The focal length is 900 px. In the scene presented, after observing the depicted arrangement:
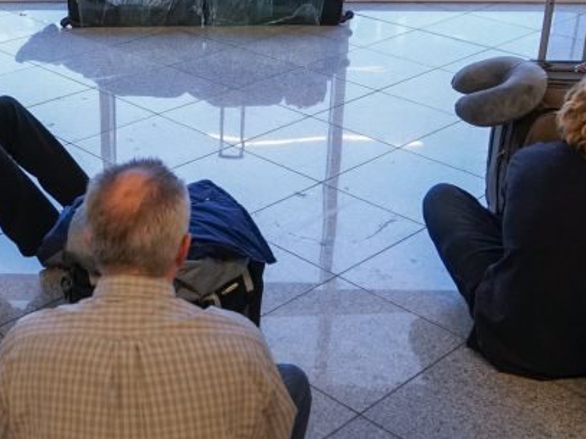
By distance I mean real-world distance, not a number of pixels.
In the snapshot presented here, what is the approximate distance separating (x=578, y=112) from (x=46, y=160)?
1661 mm

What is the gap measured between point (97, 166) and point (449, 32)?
2710 millimetres

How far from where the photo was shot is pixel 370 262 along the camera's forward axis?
297 centimetres

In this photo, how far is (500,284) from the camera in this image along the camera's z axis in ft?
7.73

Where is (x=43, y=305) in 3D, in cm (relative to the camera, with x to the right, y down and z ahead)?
(-74, 26, 263)

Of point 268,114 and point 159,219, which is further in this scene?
point 268,114

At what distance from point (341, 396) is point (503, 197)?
2.72 feet

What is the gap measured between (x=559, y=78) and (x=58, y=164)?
5.38ft

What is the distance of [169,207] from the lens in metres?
1.37

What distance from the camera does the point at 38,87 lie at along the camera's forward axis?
14.3 feet

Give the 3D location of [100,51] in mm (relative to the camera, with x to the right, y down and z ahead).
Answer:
(-1083, -943, 4935)

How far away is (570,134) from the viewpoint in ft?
7.26

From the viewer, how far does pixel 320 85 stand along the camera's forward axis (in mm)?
4504

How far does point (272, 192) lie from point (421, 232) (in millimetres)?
587

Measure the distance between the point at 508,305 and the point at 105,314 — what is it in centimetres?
131

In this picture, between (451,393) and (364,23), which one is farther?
(364,23)

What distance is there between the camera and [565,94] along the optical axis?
2.81 m

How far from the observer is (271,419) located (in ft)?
4.85

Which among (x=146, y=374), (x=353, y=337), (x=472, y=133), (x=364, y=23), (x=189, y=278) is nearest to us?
(x=146, y=374)

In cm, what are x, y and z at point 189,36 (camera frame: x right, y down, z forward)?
(-62, -108, 523)

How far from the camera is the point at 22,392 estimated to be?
4.44 ft

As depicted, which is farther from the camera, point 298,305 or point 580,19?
point 580,19

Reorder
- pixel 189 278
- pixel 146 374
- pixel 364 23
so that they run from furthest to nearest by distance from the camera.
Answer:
pixel 364 23 → pixel 189 278 → pixel 146 374
